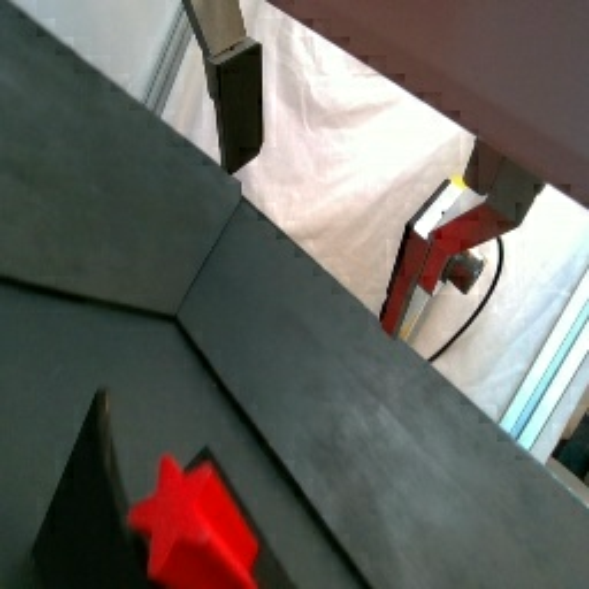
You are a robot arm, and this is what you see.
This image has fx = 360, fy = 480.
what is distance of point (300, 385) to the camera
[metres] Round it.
0.42 metres
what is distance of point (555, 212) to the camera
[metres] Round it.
0.47 metres
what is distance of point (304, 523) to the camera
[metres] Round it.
0.34 metres
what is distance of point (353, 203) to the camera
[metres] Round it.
0.59 metres
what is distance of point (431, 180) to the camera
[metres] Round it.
0.54 metres
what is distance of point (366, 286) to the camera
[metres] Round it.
0.57 metres
